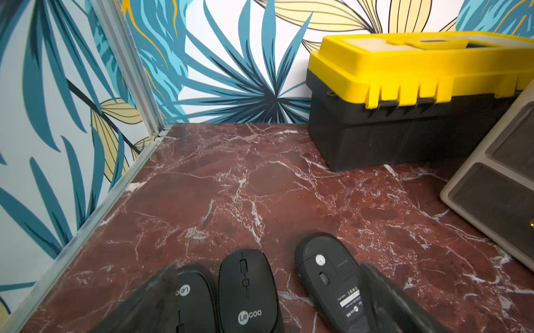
### In the end effector's frame, what is the left/right and up/down move toward the black mouse at 249,308?
16 millimeters to the left; 97 millimeters down

